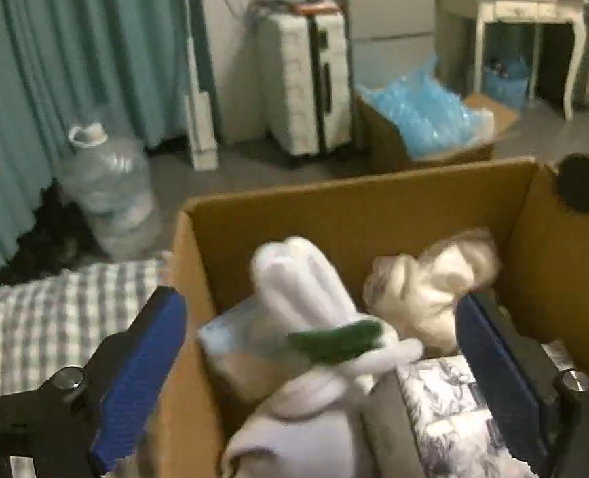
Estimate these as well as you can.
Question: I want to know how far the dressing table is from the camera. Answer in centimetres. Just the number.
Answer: 143

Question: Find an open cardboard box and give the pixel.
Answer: <355, 203>

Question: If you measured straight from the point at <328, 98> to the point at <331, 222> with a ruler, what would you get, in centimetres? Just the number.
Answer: 142

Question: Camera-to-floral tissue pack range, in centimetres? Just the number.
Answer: 14

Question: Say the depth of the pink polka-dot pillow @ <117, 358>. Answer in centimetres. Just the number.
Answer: Not found

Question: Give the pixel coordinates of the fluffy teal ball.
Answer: Fluffy teal ball not found

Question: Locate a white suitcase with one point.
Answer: <307, 82>

